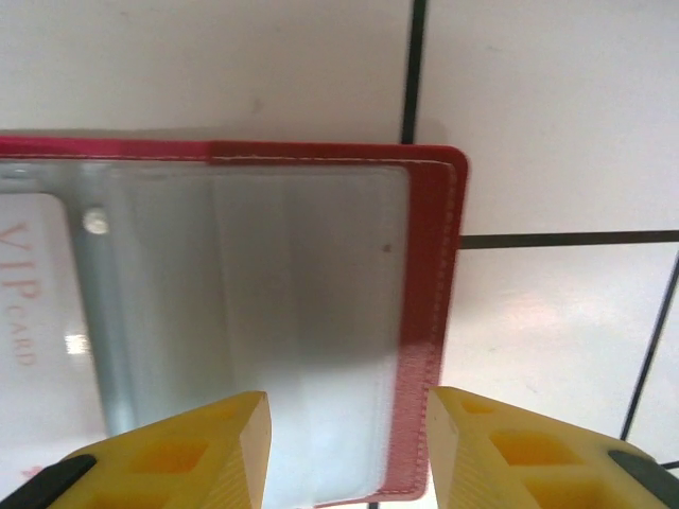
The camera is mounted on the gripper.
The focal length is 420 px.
what is distance of the white tiled table @ (552, 106) to the camera
106 mm
How far does the spot at pixel (199, 305) lie from the point of view of this shot?
93 mm
What's the spatial distance between the white tiled table @ (552, 106) and the spot at pixel (609, 160)?
26 mm
What depth would a depth sensor at the camera report for the spot at pixel (314, 301)?
99 mm
Can you tell how far the spot at pixel (412, 258) is from the camera?
101 mm
Distance from camera to the spot at pixel (189, 284): does it exceed 200 mm? Reply YES or NO.
NO
Let me know the depth of the spot at pixel (24, 390).
90 mm
